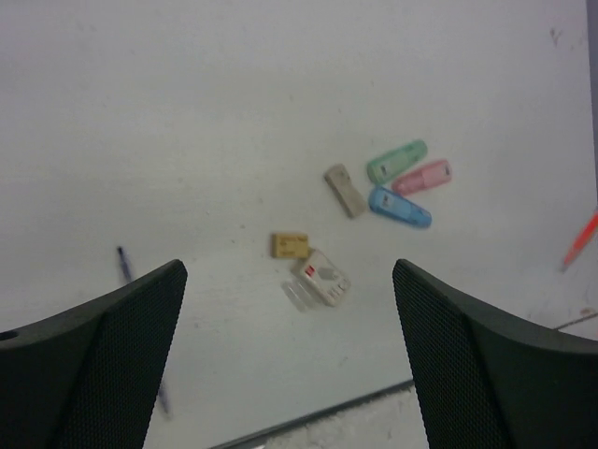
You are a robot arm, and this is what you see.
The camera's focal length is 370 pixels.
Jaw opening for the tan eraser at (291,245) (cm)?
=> Roughly 2.3 centimetres.
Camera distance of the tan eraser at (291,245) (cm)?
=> Around 33.2 centimetres.
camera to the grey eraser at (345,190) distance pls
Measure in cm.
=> Roughly 36.2 centimetres.
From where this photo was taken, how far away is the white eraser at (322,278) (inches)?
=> Close to 13.5 inches.
